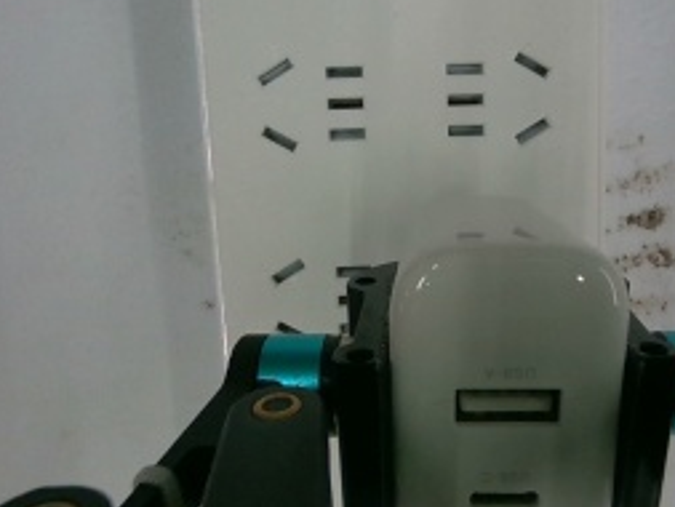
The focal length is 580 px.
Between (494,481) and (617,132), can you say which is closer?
(494,481)

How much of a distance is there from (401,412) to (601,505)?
0.102 feet

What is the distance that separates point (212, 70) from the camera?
0.126 metres

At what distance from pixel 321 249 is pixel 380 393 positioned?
55 millimetres

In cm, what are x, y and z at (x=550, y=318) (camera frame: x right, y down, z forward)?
(2.7, 0.8, 7.0)

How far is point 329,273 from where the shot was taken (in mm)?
128

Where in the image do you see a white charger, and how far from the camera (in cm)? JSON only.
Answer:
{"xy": [508, 398], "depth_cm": 7.3}

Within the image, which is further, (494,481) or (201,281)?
(201,281)

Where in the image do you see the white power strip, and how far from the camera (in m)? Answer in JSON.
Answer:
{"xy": [404, 129], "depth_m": 0.123}

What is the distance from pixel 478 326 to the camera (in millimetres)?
71

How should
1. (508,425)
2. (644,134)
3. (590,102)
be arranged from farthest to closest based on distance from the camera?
1. (644,134)
2. (590,102)
3. (508,425)

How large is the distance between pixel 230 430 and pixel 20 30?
0.135 m

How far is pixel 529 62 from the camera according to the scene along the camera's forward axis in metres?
0.119

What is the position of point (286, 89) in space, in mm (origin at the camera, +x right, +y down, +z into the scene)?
(-10, -34, 125)

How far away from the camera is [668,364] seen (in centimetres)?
7.1

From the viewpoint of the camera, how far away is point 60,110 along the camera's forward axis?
0.160 meters

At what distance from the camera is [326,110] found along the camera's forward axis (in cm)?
12.4

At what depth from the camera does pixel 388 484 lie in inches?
3.19
